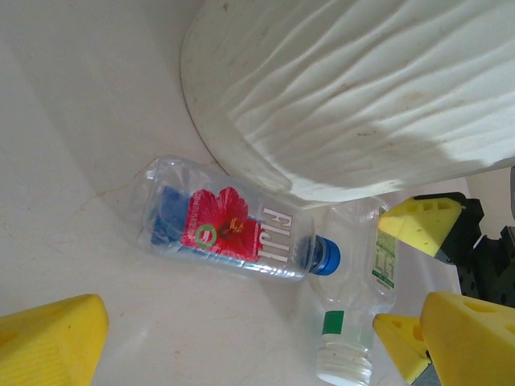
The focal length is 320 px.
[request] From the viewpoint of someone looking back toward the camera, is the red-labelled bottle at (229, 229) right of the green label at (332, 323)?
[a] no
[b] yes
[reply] [b] yes
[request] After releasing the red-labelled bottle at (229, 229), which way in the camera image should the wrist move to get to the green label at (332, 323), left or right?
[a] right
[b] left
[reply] [a] right
